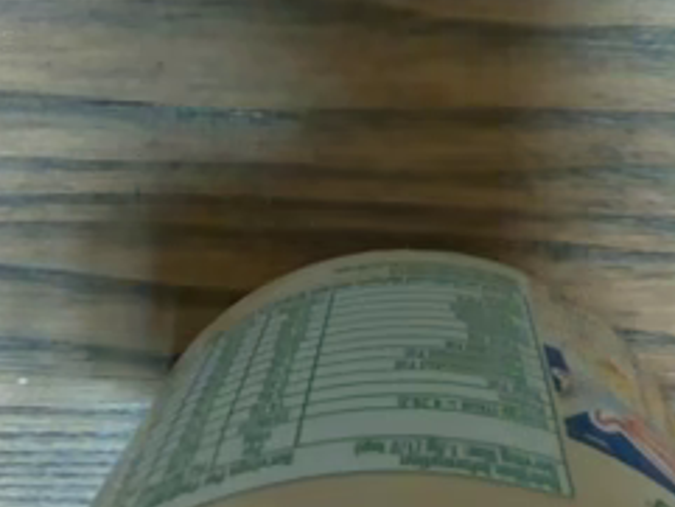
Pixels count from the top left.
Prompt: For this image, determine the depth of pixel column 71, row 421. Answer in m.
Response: approx. 0.121m

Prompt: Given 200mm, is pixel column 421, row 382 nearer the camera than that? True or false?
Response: true

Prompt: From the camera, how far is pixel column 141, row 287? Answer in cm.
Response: approx. 11.4cm

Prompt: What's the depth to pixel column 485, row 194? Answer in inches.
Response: approx. 4.2in

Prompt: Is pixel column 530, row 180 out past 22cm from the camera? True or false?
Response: false

